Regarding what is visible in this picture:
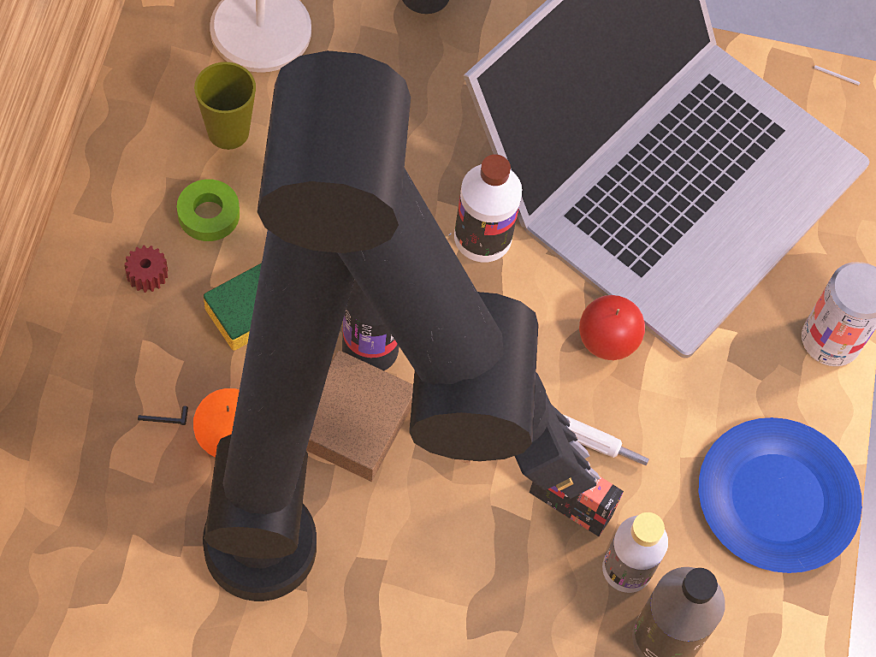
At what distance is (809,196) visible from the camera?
195.2cm

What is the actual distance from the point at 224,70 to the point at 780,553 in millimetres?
781

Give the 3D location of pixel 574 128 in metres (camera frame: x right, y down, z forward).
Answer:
(0.149, -0.219, 1.911)

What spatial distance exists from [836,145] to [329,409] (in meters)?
0.667

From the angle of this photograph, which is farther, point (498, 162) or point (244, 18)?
point (244, 18)

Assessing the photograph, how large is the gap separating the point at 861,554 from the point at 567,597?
3.664 feet

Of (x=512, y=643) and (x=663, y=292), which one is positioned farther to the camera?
(x=663, y=292)

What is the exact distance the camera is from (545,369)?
184.9cm

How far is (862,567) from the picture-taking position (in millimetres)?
2709

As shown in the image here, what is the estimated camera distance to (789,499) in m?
1.798

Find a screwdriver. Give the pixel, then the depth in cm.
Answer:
(603, 441), 179.3 cm

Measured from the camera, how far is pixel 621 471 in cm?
180.3

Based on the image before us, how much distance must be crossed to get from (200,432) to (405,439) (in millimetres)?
214

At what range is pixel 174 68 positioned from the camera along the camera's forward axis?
6.510 ft

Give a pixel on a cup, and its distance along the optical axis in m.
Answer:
[226, 103], 1.940 m

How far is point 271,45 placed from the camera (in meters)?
1.985

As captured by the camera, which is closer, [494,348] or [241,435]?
[494,348]

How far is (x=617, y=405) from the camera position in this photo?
1836mm

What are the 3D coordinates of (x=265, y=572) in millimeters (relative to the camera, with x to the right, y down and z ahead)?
(-167, 237, 1693)
